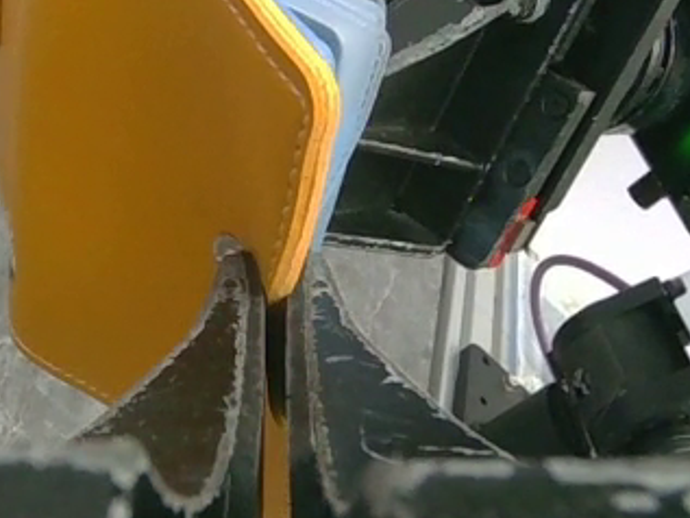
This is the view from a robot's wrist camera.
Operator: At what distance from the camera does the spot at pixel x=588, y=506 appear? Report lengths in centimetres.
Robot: 3.5
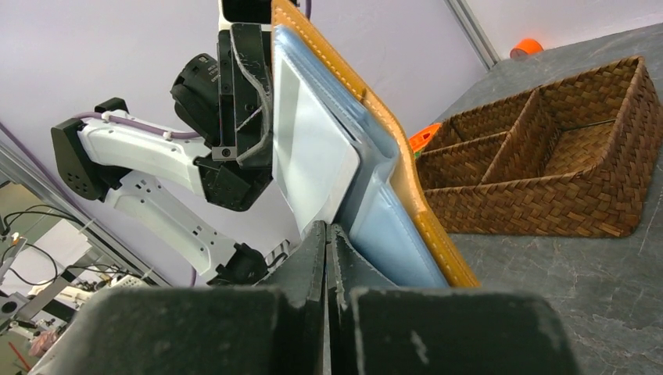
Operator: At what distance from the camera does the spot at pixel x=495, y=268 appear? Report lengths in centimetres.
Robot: 36.5
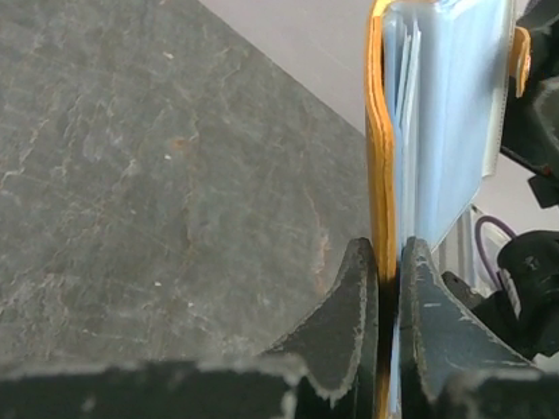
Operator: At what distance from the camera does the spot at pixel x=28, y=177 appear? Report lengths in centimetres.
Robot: 38.7
